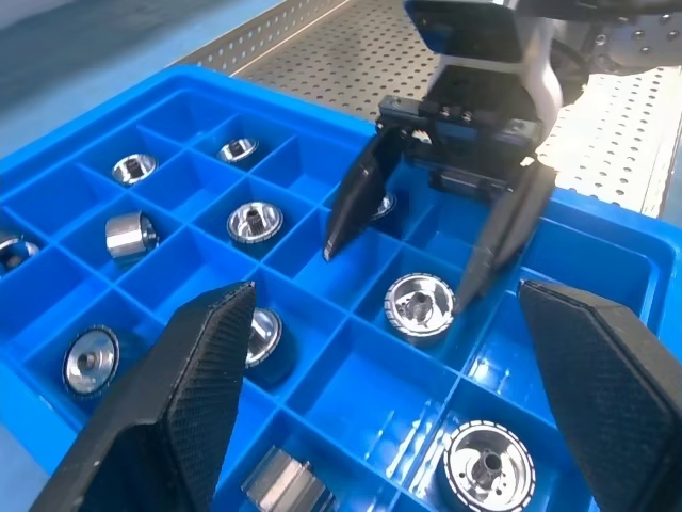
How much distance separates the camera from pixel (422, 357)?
About 7.5in.
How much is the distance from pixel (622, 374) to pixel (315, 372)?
About 5.9in.
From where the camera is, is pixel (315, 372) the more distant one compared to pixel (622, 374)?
Yes.
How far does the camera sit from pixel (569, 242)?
About 8.6in.
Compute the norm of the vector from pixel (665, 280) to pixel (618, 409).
About 6.0in.
